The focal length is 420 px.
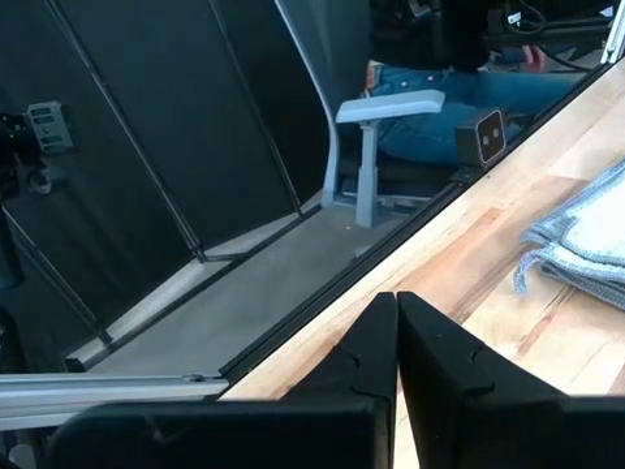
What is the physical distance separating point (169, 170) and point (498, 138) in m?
1.286

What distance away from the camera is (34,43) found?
1.217 metres

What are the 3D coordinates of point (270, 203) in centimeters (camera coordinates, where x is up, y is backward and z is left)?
(12.0, -170.0, 16.2)

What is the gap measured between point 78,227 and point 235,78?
0.704m

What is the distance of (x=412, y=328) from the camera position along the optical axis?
82 mm

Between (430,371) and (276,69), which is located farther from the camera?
(276,69)

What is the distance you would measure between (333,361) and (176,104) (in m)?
1.494

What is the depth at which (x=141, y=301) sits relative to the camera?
5.224 feet

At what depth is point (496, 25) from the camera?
2.515ft

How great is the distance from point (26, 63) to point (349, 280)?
1.303 meters

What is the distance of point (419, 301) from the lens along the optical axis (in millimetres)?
96

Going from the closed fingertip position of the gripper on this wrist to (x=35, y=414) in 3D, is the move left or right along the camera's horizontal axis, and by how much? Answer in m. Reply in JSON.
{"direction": "left", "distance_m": 0.187}

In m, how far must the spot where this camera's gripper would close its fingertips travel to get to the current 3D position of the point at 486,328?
0.164

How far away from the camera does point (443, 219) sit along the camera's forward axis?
0.348 m

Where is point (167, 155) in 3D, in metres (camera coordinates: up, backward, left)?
(0.262, -1.468, 0.478)

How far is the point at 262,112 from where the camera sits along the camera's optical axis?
157.0 cm

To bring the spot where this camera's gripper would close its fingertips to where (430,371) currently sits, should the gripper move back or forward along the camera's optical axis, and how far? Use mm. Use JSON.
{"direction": "back", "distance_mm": 36}

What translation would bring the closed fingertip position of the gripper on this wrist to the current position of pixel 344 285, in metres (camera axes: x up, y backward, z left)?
(-0.019, -0.212, -0.003)

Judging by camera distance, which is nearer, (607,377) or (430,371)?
(430,371)

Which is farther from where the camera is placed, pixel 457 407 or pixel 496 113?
pixel 496 113

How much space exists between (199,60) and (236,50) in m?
0.129

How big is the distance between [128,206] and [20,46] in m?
0.515

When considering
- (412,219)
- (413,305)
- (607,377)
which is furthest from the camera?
(412,219)

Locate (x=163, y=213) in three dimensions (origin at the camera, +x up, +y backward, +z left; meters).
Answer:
(0.075, -1.535, 0.513)

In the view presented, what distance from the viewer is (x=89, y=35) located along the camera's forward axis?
4.145 feet

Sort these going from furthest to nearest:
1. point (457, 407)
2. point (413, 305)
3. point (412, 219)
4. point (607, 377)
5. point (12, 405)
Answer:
point (412, 219), point (12, 405), point (607, 377), point (413, 305), point (457, 407)

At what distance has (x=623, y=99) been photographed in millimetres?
436
